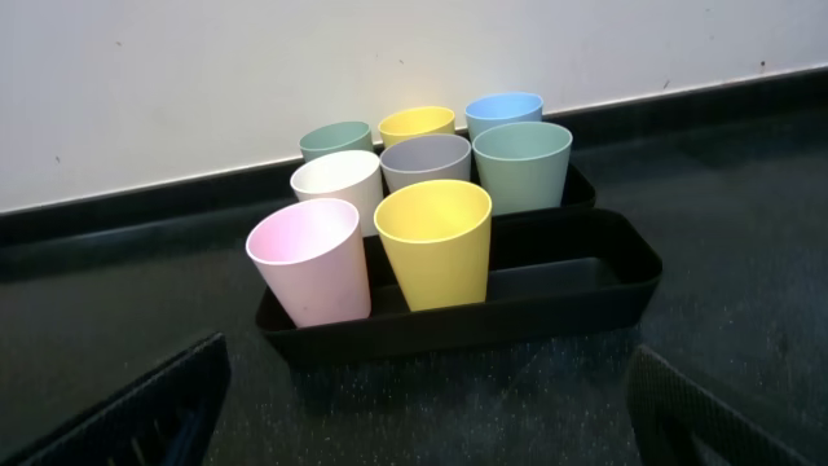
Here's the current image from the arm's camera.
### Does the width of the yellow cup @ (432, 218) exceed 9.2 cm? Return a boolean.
false

